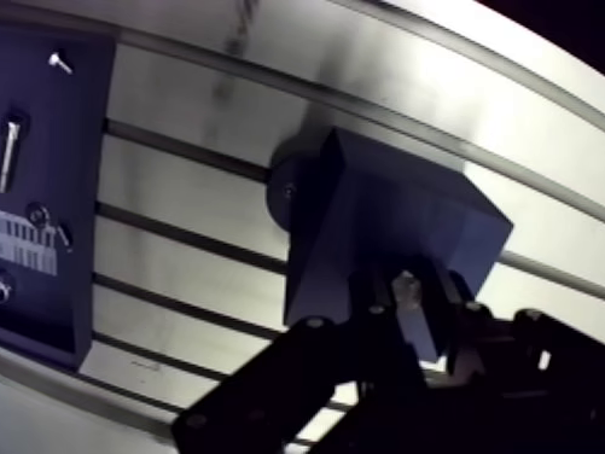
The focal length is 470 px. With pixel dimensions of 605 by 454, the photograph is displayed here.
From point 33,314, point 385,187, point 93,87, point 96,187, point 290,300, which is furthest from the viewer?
point 33,314

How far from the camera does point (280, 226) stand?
236 millimetres

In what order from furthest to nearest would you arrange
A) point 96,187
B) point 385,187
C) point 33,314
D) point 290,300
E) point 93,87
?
point 33,314 → point 96,187 → point 93,87 → point 290,300 → point 385,187

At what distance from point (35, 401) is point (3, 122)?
9.11 inches

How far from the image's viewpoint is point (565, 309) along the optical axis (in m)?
0.277

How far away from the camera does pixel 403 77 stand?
0.216 meters

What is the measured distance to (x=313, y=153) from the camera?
230 millimetres

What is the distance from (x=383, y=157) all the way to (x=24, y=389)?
32.8 centimetres

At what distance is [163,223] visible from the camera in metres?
0.261

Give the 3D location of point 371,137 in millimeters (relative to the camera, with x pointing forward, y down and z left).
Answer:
(229, -45, -34)

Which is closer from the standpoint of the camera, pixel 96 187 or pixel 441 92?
pixel 441 92

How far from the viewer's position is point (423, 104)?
221 millimetres

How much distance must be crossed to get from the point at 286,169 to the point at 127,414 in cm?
24.3

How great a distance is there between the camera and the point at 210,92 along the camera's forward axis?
0.221m

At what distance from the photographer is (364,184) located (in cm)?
16.7

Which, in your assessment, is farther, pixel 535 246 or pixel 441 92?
pixel 535 246

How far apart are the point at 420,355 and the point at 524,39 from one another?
165mm

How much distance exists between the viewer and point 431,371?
0.994ft

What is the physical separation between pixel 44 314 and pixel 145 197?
121 millimetres

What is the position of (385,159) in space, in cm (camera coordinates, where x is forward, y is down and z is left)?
(19.2, -2.8, -3.5)

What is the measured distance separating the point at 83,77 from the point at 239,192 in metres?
0.105

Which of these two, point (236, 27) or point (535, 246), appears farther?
point (535, 246)

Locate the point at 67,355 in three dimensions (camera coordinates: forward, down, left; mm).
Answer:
(266, 83, 154)
